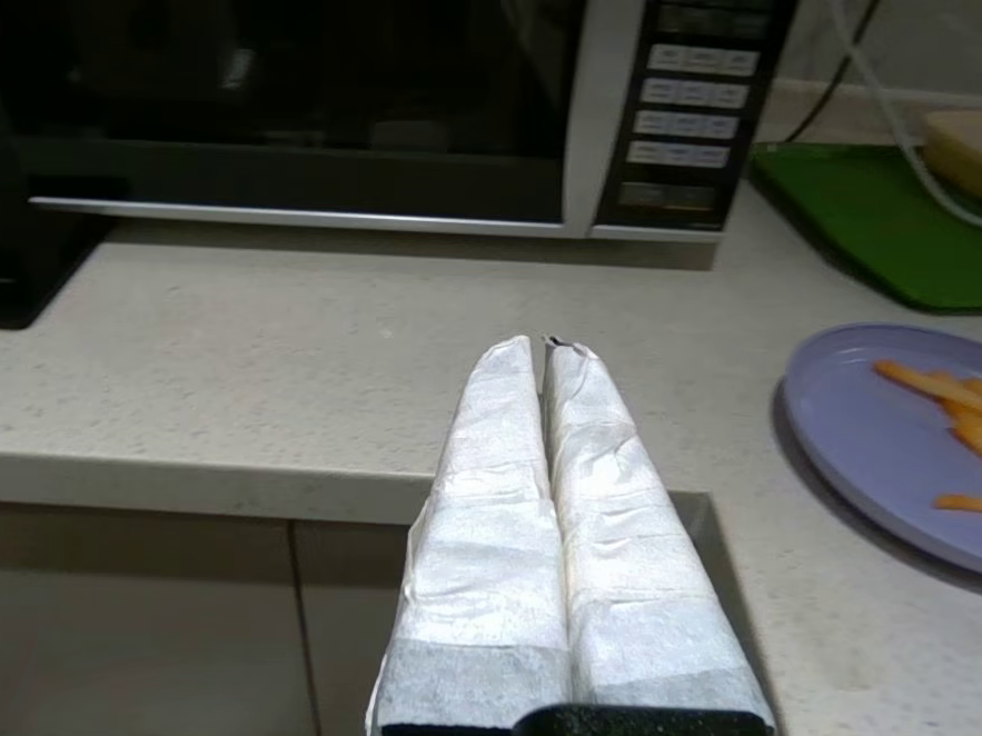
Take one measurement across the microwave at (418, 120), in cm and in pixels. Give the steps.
True span ≈ 47.0 cm
Edges: (10, 120), (756, 120)
Span in pixels = 756 − 10 = 746 px
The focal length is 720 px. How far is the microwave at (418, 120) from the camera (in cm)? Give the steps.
Distance = focal length × true span ÷ span in pixels = 720 × 47.0 ÷ 746 = 45.4 cm
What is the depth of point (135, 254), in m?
0.486
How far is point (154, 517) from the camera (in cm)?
37.7
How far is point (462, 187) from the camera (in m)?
0.473
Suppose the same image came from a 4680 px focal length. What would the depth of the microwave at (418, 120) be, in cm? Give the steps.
Distance = focal length × true span ÷ span in pixels = 4680 × 47.0 ÷ 746 = 294.9 cm
